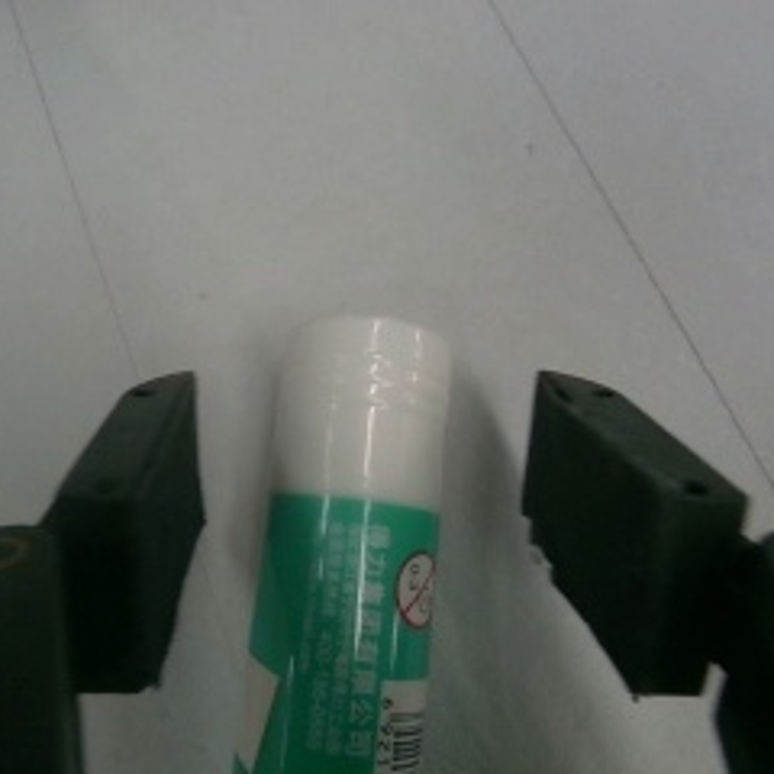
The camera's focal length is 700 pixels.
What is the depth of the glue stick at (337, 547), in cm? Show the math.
Real span ~ 2.3 cm
Endpoints: (264, 542), (435, 555)
Span in the image = sqrt((435 - 264)**2 + (555 - 542)**2) = 171 px
Distance = focal length * real span / span in the image = 700 * 2.3 / 171 = 9.4 cm
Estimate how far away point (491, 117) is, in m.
0.135
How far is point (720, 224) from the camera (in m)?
0.128
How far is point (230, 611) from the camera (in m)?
0.112
